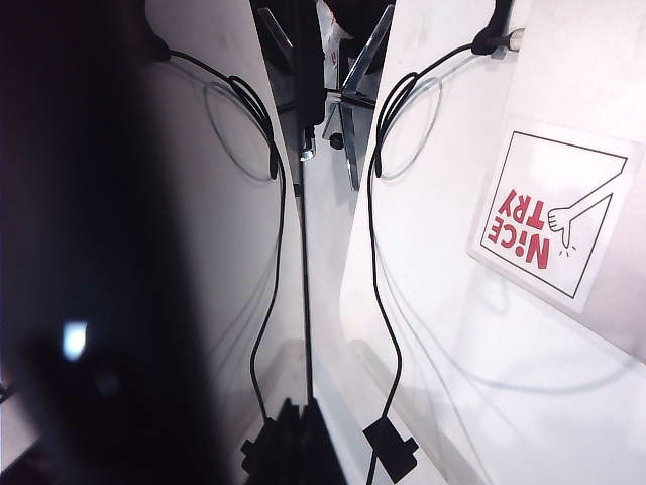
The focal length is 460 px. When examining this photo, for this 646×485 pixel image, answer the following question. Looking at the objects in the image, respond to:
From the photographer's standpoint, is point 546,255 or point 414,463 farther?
point 414,463

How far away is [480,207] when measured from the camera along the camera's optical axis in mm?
315

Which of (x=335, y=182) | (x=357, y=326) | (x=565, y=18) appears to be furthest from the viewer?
(x=335, y=182)

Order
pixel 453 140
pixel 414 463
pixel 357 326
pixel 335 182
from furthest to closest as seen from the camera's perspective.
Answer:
pixel 335 182, pixel 357 326, pixel 414 463, pixel 453 140

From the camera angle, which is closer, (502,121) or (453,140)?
(502,121)

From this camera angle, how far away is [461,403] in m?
0.350

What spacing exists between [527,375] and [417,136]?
0.218m

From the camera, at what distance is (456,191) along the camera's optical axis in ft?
1.164

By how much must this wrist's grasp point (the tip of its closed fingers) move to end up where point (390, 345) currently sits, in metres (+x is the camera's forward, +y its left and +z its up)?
(0.351, -0.069, -0.064)

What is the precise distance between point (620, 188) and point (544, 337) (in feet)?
0.330

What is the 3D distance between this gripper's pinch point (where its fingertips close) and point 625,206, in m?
0.204

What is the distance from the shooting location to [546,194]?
0.264 meters

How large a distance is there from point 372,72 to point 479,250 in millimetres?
1800

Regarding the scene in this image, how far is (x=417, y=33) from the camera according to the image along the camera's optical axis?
41.2 cm

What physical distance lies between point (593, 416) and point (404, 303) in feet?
0.632

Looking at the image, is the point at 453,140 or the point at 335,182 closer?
the point at 453,140

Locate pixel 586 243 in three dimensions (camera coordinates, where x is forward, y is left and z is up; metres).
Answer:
(0.240, -0.134, -0.001)

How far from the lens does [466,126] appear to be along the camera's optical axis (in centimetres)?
34.8

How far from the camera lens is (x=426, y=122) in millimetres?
396

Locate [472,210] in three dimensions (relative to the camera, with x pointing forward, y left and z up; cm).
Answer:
(33.8, -10.6, 2.2)

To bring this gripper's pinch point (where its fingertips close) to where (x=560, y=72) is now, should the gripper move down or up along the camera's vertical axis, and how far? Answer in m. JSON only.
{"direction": "up", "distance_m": 0.130}

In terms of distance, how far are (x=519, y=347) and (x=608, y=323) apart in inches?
2.89

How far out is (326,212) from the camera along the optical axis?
93.94 inches

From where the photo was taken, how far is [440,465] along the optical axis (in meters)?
0.378

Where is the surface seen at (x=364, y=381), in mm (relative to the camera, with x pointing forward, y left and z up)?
(496, -39, -151)

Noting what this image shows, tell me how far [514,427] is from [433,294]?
0.116 metres
